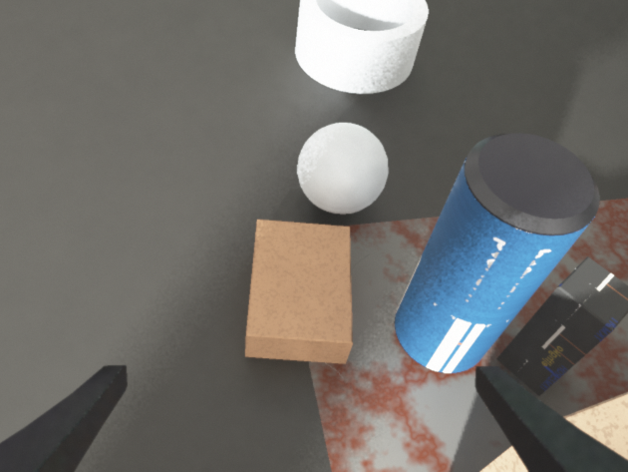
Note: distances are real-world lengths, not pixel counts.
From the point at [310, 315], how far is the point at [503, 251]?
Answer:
Approx. 0.11 m.
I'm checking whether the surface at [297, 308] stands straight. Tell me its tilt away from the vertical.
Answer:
Approx. 90°.
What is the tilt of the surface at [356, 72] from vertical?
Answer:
Approx. 0°.
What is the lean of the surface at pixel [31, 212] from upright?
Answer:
Approx. 90°.
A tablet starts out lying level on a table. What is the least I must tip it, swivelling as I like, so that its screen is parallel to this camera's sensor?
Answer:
Approx. 37°.
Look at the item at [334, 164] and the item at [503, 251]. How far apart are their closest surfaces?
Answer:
Approx. 0.06 m.
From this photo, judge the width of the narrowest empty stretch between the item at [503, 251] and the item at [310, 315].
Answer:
Approx. 0.03 m.
